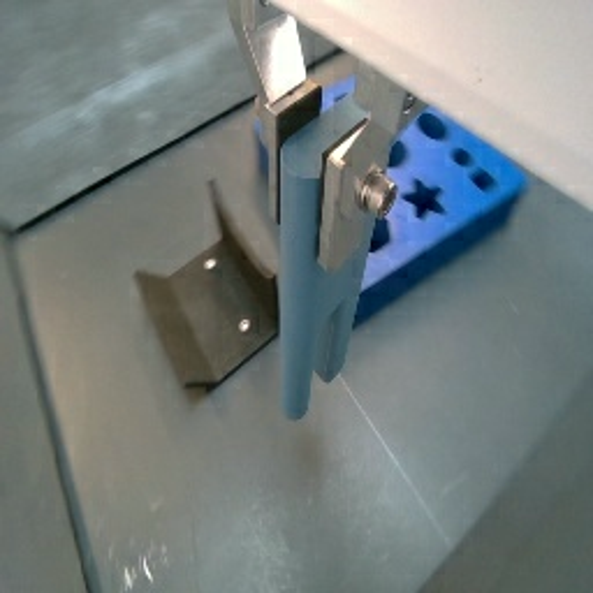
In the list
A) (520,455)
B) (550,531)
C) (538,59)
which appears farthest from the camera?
(520,455)

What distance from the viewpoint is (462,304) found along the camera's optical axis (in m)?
0.39

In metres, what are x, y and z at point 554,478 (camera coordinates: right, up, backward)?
(0.210, -0.107, -0.284)

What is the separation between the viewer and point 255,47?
0.11 metres

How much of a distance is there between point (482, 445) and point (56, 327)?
44.1cm

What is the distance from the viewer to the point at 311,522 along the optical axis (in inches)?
11.88

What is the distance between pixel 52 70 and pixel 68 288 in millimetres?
220

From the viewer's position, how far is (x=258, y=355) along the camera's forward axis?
0.37 m

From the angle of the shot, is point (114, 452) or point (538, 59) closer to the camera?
point (538, 59)

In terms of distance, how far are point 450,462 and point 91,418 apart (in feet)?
1.10

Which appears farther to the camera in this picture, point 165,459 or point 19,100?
point 19,100

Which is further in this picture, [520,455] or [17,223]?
[17,223]

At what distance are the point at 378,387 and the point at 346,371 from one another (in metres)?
0.03

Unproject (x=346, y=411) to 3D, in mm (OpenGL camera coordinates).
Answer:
(53, -79, -342)

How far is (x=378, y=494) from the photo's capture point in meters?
0.31

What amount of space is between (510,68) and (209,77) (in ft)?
1.76

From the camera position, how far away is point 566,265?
40.2 cm

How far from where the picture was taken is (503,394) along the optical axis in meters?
0.34

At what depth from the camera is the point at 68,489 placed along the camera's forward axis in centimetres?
32.2

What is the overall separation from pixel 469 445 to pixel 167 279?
330 millimetres

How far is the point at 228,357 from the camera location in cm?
36.3

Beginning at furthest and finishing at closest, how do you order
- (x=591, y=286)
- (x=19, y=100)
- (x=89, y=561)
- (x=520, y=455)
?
(x=19, y=100)
(x=591, y=286)
(x=520, y=455)
(x=89, y=561)

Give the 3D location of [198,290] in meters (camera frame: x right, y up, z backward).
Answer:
(-0.101, 0.007, -0.400)
